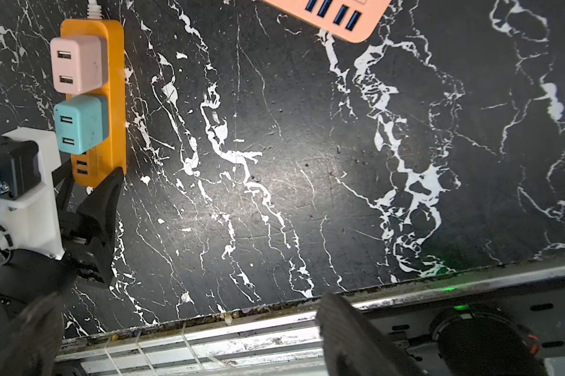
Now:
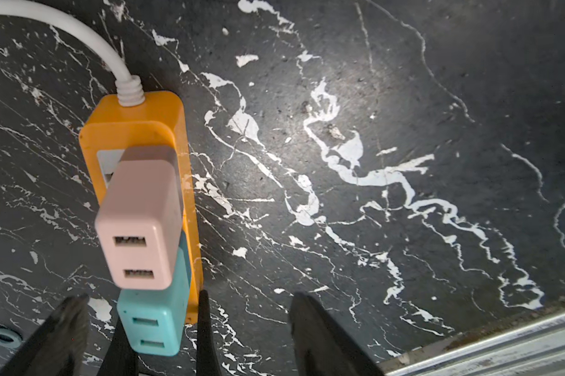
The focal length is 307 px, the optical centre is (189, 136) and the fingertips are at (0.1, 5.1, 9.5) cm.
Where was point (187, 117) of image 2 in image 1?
[141, 72]
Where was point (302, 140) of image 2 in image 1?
[197, 115]
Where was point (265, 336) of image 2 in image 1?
[142, 260]
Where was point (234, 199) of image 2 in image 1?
[152, 138]
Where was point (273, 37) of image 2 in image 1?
[196, 49]
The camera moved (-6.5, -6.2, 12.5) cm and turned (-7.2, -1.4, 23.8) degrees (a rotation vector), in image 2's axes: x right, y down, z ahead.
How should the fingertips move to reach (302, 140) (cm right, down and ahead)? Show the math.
Match in image 1: (197, 115)
Lens distortion: small
Corrected for the turn = (197, 115) rotated by (7.2, 1.4, -23.8) degrees = (187, 74)
Parallax in x = 187 − 302 = -115 px
Pixels from centre = 187 − 189 = -2 px
Depth = (focal length × move right − pixels from centre × move ahead) ÷ parallax = (307 × (-6.5) − (-2) × 12.5) ÷ (-115) = (-1995.5 − (-25)) ÷ (-115) = -1970.5 ÷ (-115) = 17.1 cm
Right of the camera = (x − centre x) × depth ÷ focal length = (302 − 189) × 17.1 ÷ 307 = 6.3 cm
Down from the camera = (y − centre y) × depth ÷ focal length = (140 − 136) × 17.1 ÷ 307 = 0.2 cm
Offset = (right, down, depth) − fingertips = (6.3, 0.2, 17.1) − (0.1, 5.1, 9.5) = (6.2, -4.9, 7.6) cm
Between the fingers? no
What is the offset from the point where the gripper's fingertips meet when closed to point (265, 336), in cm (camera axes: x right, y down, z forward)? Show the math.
Match in image 1: (142, 260)
Lens distortion: small
Corrected for the turn = (142, 260) rotated by (7.2, 1.4, -23.8) degrees = (195, 224)
Parallax in y = 224 − 336 = -112 px
Pixels from centre = 224 − 136 = 88 px
Depth = (focal length × move down − pixels from centre × move ahead) ÷ parallax = (307 × (-6.2) − 88 × 12.5) ÷ (-112) = (-1903.4 − 1100) ÷ (-112) = -3003.4 ÷ (-112) = 26.8 cm
Right of the camera ≈ 6.6 cm
Down from the camera ≈ 16.3 cm
Offset = (right, down, depth) − fingertips = (6.6, 16.3, 26.8) − (0.1, 5.1, 9.5) = (6.5, 11.2, 17.3) cm
Between the fingers? no
